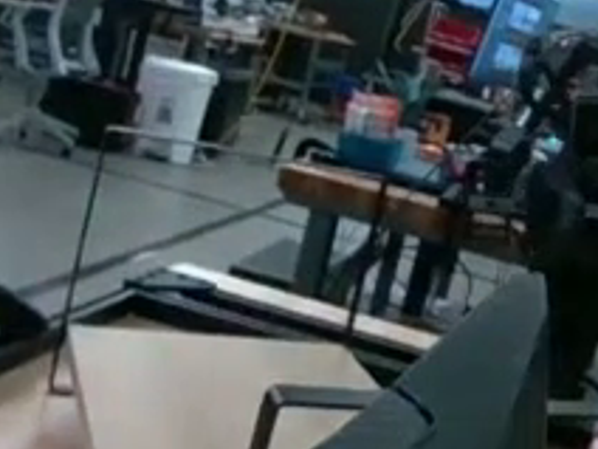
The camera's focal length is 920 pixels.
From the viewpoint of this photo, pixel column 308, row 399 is 0.9 feet away.
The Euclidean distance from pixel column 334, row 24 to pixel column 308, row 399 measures 17.1 feet.
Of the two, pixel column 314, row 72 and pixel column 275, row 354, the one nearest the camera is pixel column 275, row 354.
